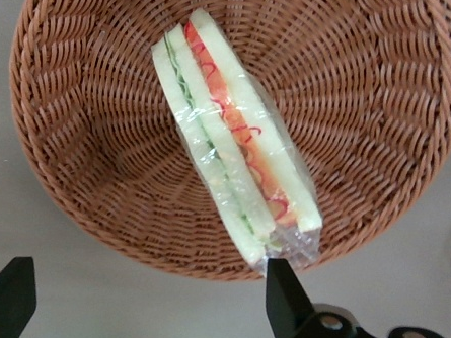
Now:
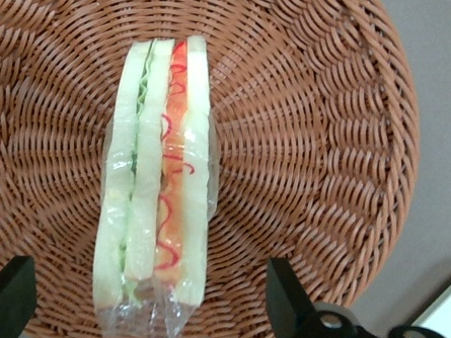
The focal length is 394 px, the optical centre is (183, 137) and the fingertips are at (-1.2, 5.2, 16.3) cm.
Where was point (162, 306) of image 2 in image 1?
[295, 241]
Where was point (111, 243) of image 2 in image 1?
[234, 218]
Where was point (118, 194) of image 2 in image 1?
[218, 182]
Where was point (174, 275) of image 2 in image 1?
[291, 217]
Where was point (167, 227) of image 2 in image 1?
[267, 186]
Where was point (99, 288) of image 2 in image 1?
[245, 251]
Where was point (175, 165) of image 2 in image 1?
[244, 134]
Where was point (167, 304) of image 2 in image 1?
[297, 241]
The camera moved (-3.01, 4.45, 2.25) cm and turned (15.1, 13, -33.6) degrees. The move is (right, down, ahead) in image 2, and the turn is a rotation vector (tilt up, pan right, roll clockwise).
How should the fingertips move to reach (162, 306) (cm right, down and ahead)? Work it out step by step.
In image 1: (295, 241)
Lens distortion: small
Corrected for the turn = (295, 241) rotated by (-15.1, -13, 33.6) degrees = (100, 379)
Parallax in y = 379 - 306 = 73 px
Pixels from centre = 379 - 137 = 242 px
Depth = (focal length * move down - pixels from centre * move ahead) / parallax = (394 * 4.45 - 242 * 2.25) / 73 = (1753.3 - 544.5) / 73 = 1208.8 / 73 = 16.6 cm
Right of the camera = (x - centre x) * depth / focal length = (162 - 183) * 16.6 / 394 = -0.9 cm
Down from the camera = (y - centre y) * depth / focal length = (306 - 137) * 16.6 / 394 = 7.1 cm
Offset = (right, down, depth) - fingertips = (-0.9, 7.1, 16.6) - (-1.2, 5.2, 16.3) = (0.3, 1.9, 0.3) cm
Between the fingers? no
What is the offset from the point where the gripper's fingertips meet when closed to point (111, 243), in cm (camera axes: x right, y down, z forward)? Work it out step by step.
In image 1: (234, 218)
Lens distortion: small
Corrected for the turn = (234, 218) rotated by (-15.1, -13, 33.6) degrees = (58, 321)
Parallax in y = 321 - 243 = 78 px
Pixels from centre = 321 - 137 = 184 px
Depth = (focal length * move down - pixels from centre * move ahead) / parallax = (394 * 4.45 - 184 * 2.25) / 78 = (1753.3 - 414) / 78 = 1339.3 / 78 = 17.2 cm
Right of the camera = (x - centre x) * depth / focal length = (111 - 183) * 17.2 / 394 = -3.1 cm
Down from the camera = (y - centre y) * depth / focal length = (243 - 137) * 17.2 / 394 = 4.6 cm
Offset = (right, down, depth) - fingertips = (-3.1, 4.6, 17.2) - (-1.2, 5.2, 16.3) = (-1.9, -0.6, 0.9) cm
Between the fingers? maybe
